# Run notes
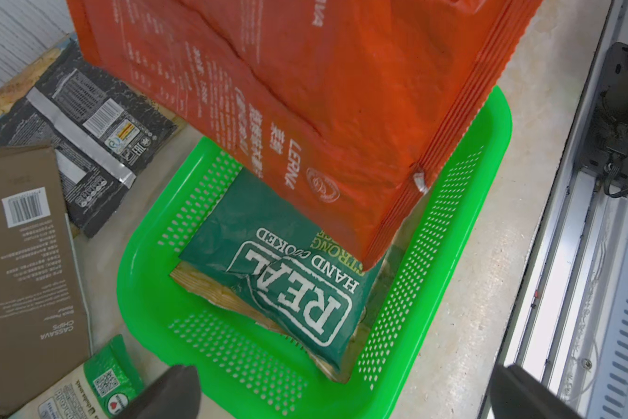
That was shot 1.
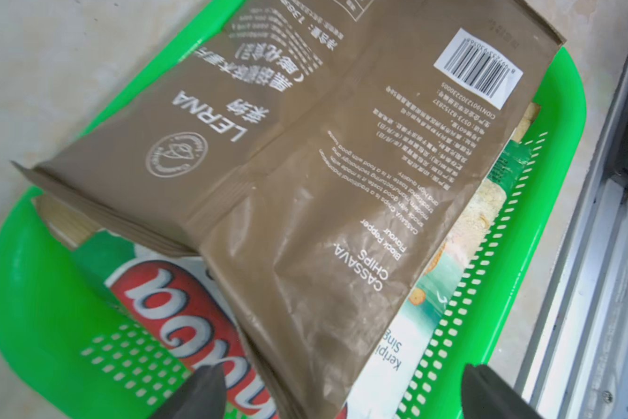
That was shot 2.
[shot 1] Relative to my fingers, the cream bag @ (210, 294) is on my left.
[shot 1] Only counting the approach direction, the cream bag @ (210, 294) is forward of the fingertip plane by 7.0 inches.
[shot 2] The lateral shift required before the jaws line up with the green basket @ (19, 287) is 6.3 inches left.
